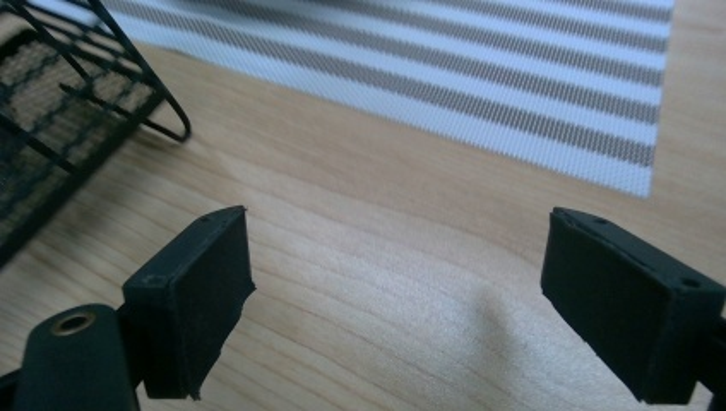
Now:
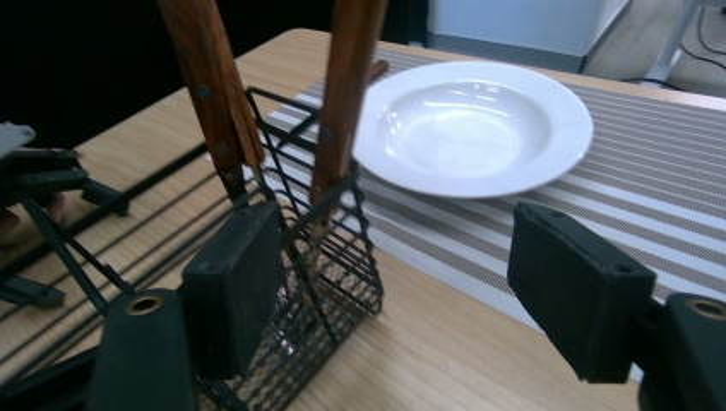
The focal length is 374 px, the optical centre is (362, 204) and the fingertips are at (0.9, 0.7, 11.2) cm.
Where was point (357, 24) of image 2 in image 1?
out of view
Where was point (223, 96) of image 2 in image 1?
out of view
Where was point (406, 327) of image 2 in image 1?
[231, 152]
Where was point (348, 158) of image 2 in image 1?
out of view
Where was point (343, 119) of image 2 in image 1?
out of view
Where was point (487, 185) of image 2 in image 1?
out of view
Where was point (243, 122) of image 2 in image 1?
out of view
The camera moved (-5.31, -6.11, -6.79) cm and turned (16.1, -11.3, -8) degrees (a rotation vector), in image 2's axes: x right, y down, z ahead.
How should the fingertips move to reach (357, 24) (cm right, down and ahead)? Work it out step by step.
In image 1: out of view, so can't triangulate
Estimated depth ≈ 11.3 cm
Right of the camera = (x − centre x) × depth ÷ focal length = (357 − 362) × 11.3 ÷ 374 = -0.2 cm
Down from the camera = (y − centre y) × depth ÷ focal length = (24 − 204) × 11.3 ÷ 374 = -5.4 cm
From the fingertips = (right, down, depth) − fingertips = (-0.2, -5.4, 11.3) − (0.9, 0.7, 11.2) = (-1.1, -6.1, 0.1) cm
Would closing now pinch that exact spot? no
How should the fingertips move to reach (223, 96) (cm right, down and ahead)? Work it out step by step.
In image 1: out of view, so can't triangulate
Estimated depth ≈ 17.3 cm
Right of the camera = (x − centre x) × depth ÷ focal length = (223 − 362) × 17.3 ÷ 374 = -6.4 cm
Down from the camera = (y − centre y) × depth ÷ focal length = (96 − 204) × 17.3 ÷ 374 = -5.0 cm
From the fingertips = (right, down, depth) − fingertips = (-6.4, -5.0, 17.3) − (0.9, 0.7, 11.2) = (-7.3, -5.7, 6.1) cm
Would closing now pinch that exact spot? no
